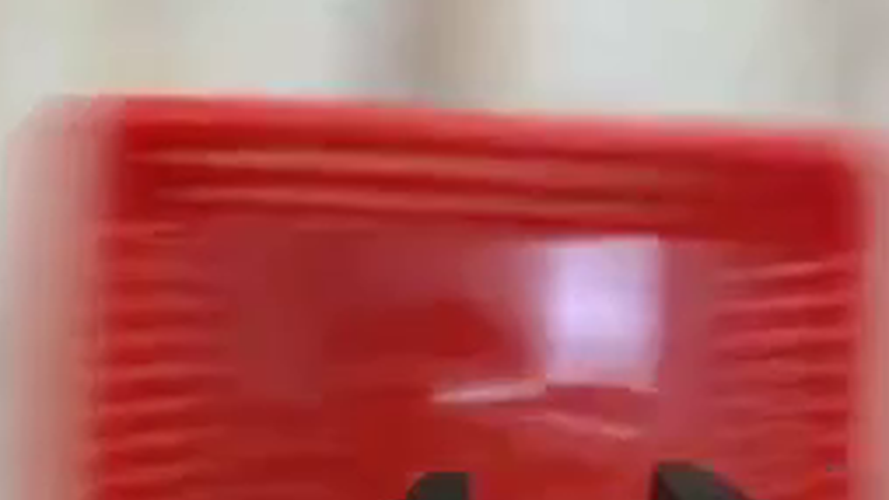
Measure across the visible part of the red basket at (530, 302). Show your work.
True span ≈ 19.7 cm
Opposite edges: (32, 406), (874, 453)
Span in the image = √((874 − 32)² + (453 − 406)²) = 843 px
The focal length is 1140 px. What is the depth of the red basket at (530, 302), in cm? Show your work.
Distance from the camera = focal length × true span / span in the image = 1140 × 19.7 / 843 = 26.6 cm
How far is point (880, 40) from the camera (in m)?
0.277
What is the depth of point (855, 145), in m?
0.276
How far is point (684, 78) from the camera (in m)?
0.275
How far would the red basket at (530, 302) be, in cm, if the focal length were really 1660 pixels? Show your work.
Distance from the camera = focal length × true span / span in the image = 1660 × 19.7 / 843 = 38.8 cm
